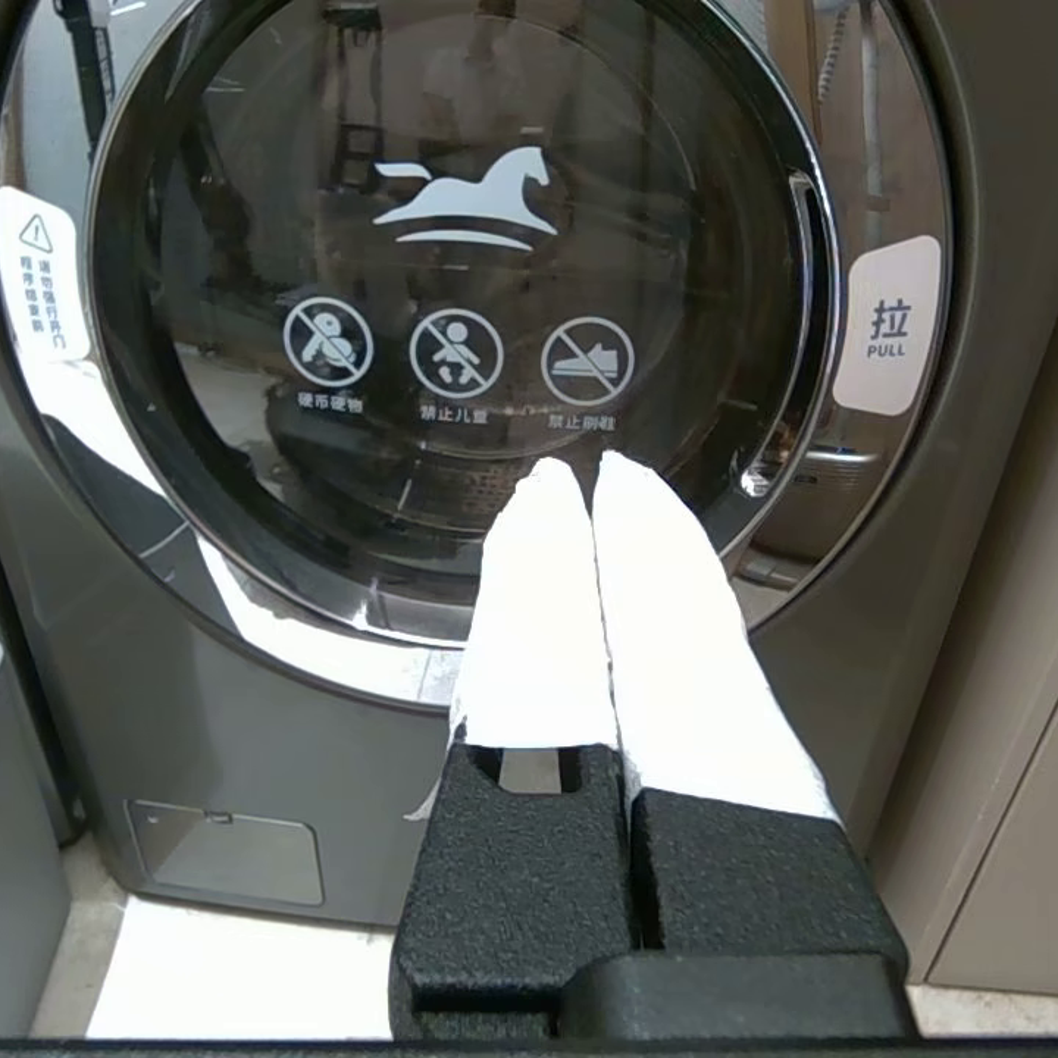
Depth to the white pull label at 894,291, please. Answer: 0.51 m
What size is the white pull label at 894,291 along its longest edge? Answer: 0.09 m
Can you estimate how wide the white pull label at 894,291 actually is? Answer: 0.05 m
